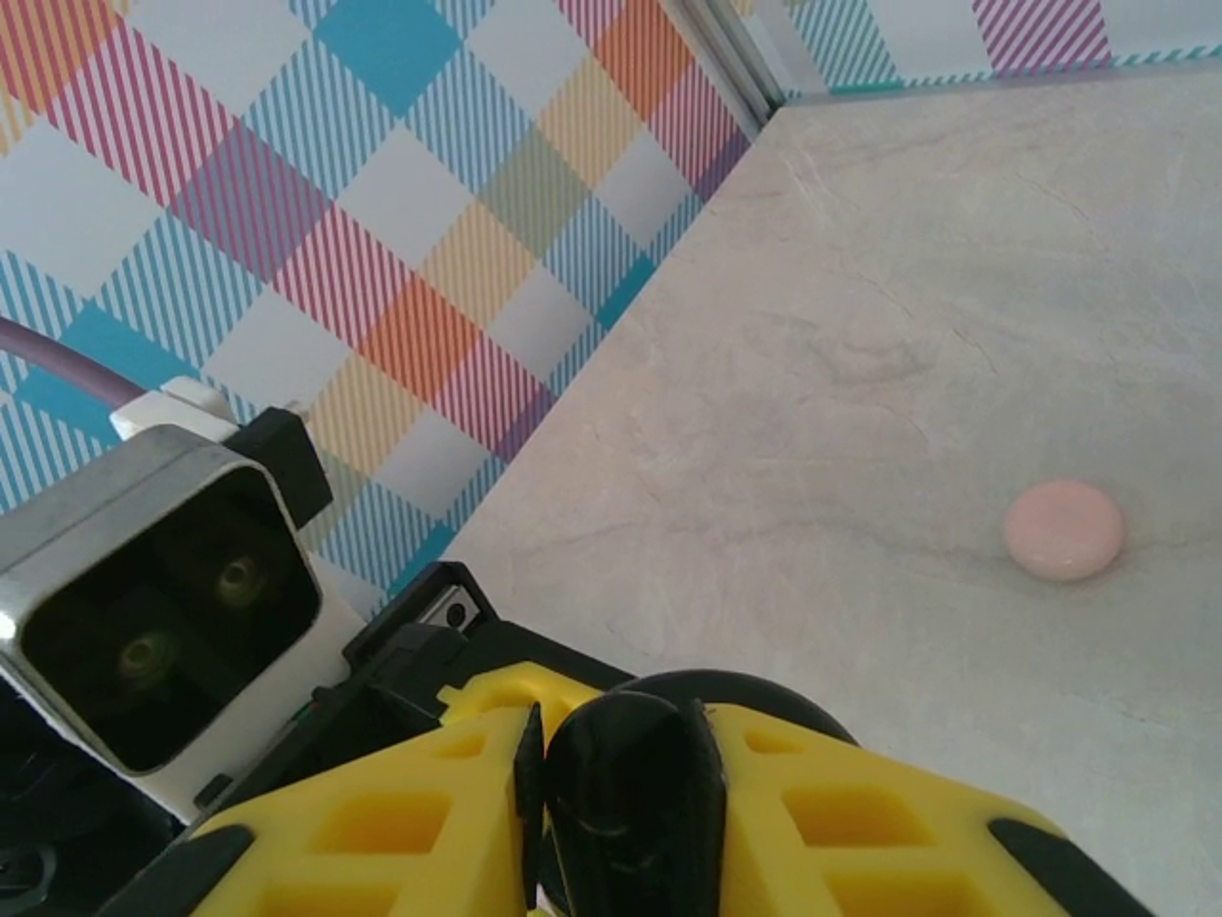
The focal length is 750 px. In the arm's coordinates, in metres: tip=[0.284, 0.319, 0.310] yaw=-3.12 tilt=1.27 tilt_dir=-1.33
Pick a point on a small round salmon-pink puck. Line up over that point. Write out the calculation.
Small round salmon-pink puck: pixel (1062, 526)
Spot straight below the gripper: (614, 744)
Offset right in the image ≈ 0.062 m
Offset up in the image ≈ 0.174 m
Image right, in the arm's axes = (cos(yaw), sin(yaw)) = (cos(-3.12), sin(-3.12)) = (-1.000, -0.022)
Image up, in the arm's axes = (-sin(yaw), cos(yaw)) = (0.022, -1.000)
Move = offset right × image right + offset up × image up = 0.062 × (-1.000, -0.022) + 0.174 × (0.022, -1.000) = (-0.058, -0.175) m
New position = tip + move = (0.284, 0.319) + (-0.058, -0.175) = (0.226, 0.144) m
Distance to move = √((-0.058)² + (-0.175)²) = 0.184 m
Lined up to begin with (within 0.02 m)? 0.184 ≥ 0.02, so no
